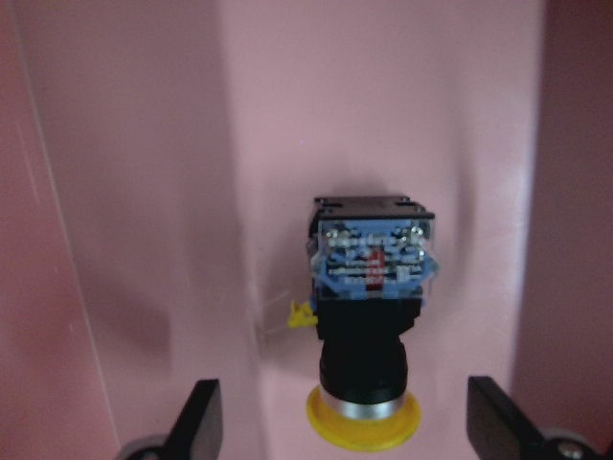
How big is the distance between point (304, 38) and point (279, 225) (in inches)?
2.32

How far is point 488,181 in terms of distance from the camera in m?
0.149

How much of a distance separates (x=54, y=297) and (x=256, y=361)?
0.236ft

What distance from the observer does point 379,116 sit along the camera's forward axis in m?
0.141

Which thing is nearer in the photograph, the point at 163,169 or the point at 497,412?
the point at 497,412

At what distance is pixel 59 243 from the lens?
14.5cm

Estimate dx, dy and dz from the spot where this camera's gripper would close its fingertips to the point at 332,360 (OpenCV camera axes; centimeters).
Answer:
(-0.4, -1.7, -1.9)

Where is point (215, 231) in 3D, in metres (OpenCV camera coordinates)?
(-0.031, 0.000, 0.149)

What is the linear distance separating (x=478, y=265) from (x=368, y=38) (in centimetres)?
8.6

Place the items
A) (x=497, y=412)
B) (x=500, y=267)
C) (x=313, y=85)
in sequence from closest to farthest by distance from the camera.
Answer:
(x=497, y=412) < (x=313, y=85) < (x=500, y=267)

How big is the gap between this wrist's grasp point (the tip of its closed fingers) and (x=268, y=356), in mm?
30

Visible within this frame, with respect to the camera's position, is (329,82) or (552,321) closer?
(329,82)

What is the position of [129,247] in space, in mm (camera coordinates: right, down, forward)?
(-60, 5, 149)

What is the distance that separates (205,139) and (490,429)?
115 mm

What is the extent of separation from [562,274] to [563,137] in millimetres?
50

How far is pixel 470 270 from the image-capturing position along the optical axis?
0.523 feet

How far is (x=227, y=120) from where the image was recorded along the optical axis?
13.9cm

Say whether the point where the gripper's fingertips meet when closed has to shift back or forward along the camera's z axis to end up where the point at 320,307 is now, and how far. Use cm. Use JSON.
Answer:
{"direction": "back", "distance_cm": 2.8}

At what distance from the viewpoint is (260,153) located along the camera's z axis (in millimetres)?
143

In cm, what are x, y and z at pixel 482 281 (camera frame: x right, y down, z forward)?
(6.3, 1.8, 16.1)

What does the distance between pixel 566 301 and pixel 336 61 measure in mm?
120

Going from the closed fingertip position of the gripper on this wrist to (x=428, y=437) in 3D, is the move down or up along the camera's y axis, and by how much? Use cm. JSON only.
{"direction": "down", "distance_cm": 2.7}

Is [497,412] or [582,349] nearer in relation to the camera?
[497,412]

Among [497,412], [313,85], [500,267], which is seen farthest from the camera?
[500,267]

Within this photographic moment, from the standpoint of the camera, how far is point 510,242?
0.514 ft

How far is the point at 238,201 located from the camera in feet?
0.482

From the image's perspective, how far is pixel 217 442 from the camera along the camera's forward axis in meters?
0.119
